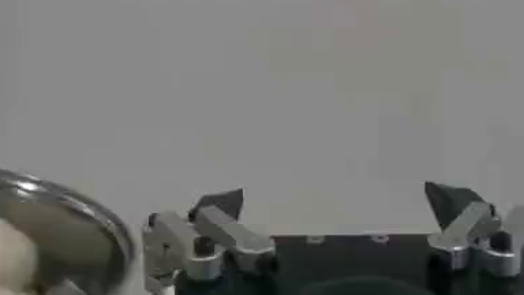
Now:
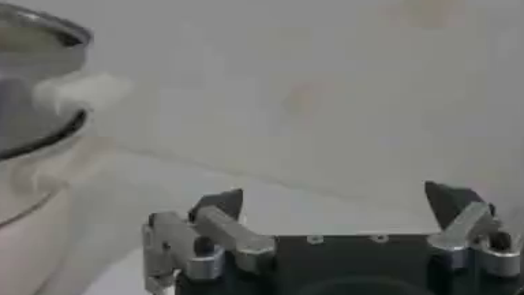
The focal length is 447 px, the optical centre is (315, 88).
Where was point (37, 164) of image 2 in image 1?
out of view
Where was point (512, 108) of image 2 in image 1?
out of view
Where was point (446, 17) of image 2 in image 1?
out of view
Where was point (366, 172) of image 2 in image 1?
out of view
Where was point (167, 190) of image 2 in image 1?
out of view
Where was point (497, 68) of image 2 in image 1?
out of view
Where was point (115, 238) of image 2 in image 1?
out of view
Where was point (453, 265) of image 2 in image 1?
on the gripper
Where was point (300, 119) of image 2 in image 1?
out of view
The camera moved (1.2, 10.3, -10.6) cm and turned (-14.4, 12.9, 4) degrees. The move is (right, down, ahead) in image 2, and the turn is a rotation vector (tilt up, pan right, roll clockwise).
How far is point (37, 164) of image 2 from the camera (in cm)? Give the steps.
Match in image 1: out of view, so can't triangulate
Depth by eye ≈ 32.2 cm
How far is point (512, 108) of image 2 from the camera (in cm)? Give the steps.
Match in image 1: out of view, so can't triangulate
Depth by eye ≈ 68.0 cm
